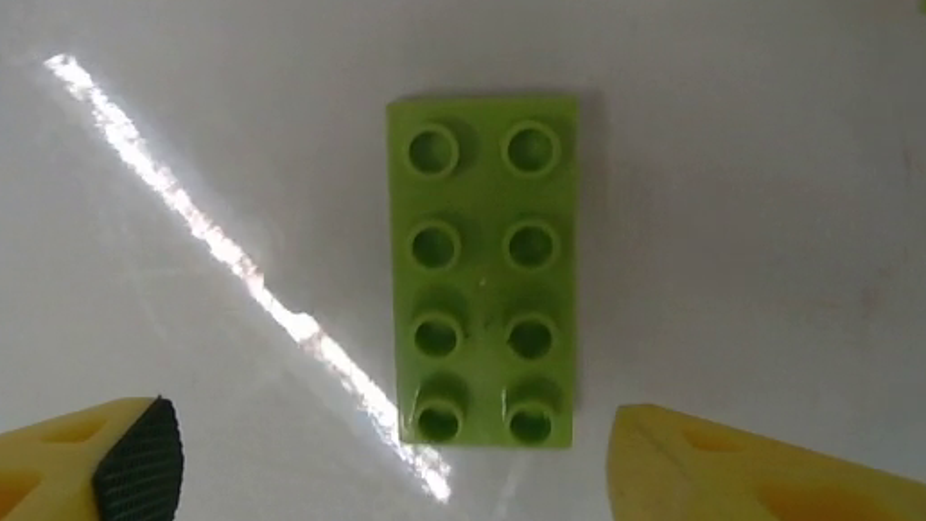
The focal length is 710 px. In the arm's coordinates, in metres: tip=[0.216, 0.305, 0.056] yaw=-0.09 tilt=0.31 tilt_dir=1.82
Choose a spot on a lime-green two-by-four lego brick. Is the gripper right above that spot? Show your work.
Lime-green two-by-four lego brick: at (483, 273)
Going straight down, the gripper lands at: (410, 343)
Error right in the image ≈ 0.013 m
Error up in the image ≈ 0.012 m
Image right, in the arm's axes = (cos(yaw), sin(yaw)) = (cos(-0.09), sin(-0.09)) = (0.996, -0.090)
Image up, in the arm's axes = (-sin(yaw), cos(yaw)) = (0.090, 0.996)
Move = error right × image right + error up × image up = 0.013 × (0.996, -0.090) + 0.012 × (0.090, 0.996) = (0.014, 0.011) m
Goal = tip + move = (0.216, 0.305) + (0.014, 0.011) = (0.230, 0.316) m
Distance to move = √(0.014² + 0.011²) = 0.018 m
Lined up (within 0.02 m)? 0.018 < 0.02, so yes
